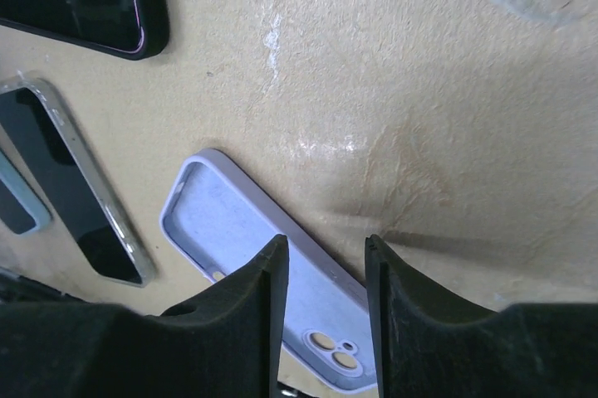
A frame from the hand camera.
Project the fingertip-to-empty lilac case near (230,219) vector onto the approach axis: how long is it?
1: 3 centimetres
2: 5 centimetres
1
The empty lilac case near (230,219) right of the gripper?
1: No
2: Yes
1
